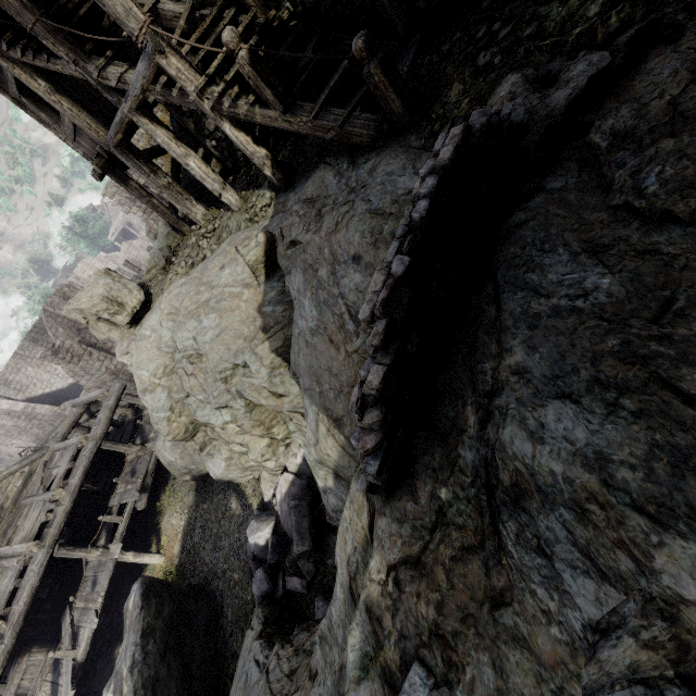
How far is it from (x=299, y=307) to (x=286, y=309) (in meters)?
1.64

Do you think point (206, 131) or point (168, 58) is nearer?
point (168, 58)

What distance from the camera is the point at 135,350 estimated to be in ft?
37.1

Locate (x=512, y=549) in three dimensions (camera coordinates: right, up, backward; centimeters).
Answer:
(92, -113, -194)

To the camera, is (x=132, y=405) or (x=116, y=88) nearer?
(x=116, y=88)

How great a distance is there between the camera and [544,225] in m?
2.77

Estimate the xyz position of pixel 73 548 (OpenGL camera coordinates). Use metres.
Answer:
(-10.36, -7.57, -13.13)

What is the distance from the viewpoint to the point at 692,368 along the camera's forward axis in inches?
69.4

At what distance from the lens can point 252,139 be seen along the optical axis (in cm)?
693

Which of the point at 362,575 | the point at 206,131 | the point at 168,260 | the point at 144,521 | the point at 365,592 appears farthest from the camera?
the point at 144,521

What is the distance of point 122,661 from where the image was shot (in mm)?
9172

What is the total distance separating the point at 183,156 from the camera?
8258 mm

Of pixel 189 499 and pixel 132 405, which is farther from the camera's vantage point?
pixel 132 405

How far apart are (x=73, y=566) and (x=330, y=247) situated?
18078 mm

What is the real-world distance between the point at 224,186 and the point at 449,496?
30.4 feet

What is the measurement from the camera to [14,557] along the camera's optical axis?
12453 millimetres

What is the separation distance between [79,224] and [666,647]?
78960 millimetres

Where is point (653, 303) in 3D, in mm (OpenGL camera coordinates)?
(1770, 256, -2020)

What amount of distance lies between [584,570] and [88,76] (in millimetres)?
10634

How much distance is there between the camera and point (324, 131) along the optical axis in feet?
19.0

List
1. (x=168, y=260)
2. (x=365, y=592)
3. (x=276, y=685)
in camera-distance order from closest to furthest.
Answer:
(x=365, y=592), (x=276, y=685), (x=168, y=260)

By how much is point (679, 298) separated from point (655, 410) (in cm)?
69

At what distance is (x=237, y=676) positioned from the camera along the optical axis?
7191 millimetres
